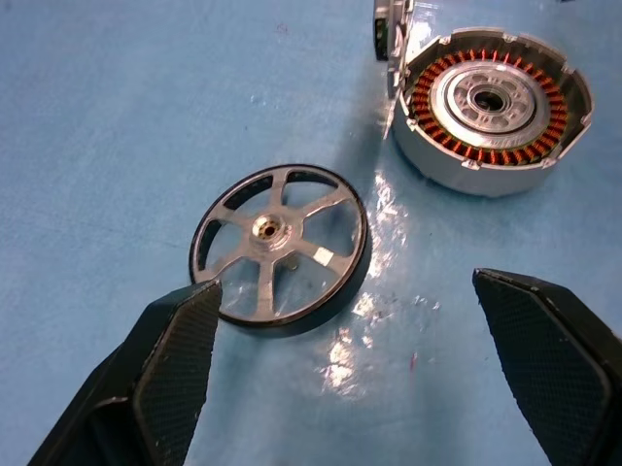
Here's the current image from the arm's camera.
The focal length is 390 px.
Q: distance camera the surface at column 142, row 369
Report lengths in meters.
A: 0.063 meters
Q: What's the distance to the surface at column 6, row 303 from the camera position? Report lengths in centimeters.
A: 18.1 centimeters
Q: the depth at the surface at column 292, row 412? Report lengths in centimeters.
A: 15.7 centimeters
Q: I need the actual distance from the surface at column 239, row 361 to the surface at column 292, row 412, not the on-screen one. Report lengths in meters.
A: 0.030 meters
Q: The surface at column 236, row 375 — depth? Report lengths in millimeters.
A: 162 millimeters
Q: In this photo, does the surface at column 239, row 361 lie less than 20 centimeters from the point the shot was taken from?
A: yes
